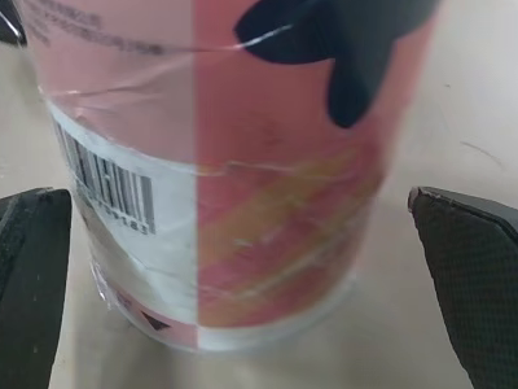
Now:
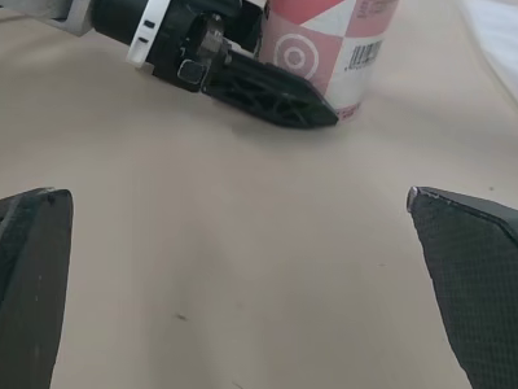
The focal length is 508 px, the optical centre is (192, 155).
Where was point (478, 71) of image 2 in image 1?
out of view
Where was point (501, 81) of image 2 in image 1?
out of view
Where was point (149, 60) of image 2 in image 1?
moved
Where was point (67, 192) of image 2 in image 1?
on the gripper
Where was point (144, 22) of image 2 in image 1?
moved
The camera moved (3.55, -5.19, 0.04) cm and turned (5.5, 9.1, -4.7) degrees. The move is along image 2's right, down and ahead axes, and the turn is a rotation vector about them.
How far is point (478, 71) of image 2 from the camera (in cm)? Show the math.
In image 1: out of view, so can't triangulate
Depth: about 36.7 cm
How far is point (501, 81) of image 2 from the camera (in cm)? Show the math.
In image 1: out of view, so can't triangulate
Depth: about 35.1 cm
